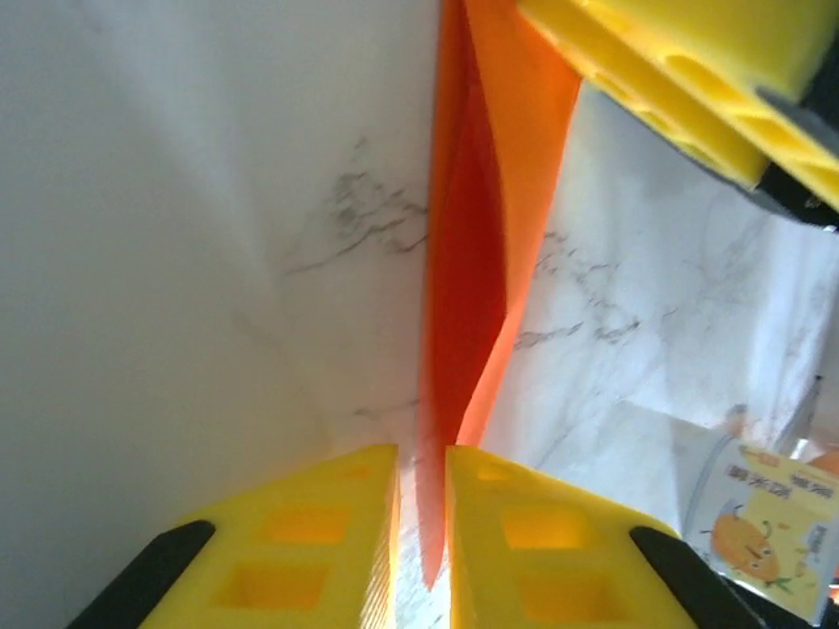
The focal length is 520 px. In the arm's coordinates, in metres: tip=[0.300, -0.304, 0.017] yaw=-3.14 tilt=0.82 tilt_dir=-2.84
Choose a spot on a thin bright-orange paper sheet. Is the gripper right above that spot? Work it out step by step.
Thin bright-orange paper sheet: at (505, 85)
Spot straight below the gripper: (401, 459)
Gap right in the picture ≈ 0.020 m
Gap up in the picture ≈ 0.068 m
Picture right, in the arm's axes = (cos(yaw), sin(yaw)) = (cos(-3.14), sin(-3.14)) = (-1.000, -0.002)
Picture up, in the arm's axes = (-sin(yaw), cos(yaw)) = (0.002, -1.000)
Move = gap right × picture right + gap up × picture up = 0.020 × (-1.000, -0.002) + 0.068 × (0.002, -1.000) = (-0.020, -0.068) m
Goal = tip + move = (0.300, -0.304) + (-0.020, -0.068) = (0.280, -0.372) m
Distance to move = √((-0.020)² + (-0.068)²) = 0.071 m
Lined up (within 0.02 m)? 0.071 ≥ 0.02, so no
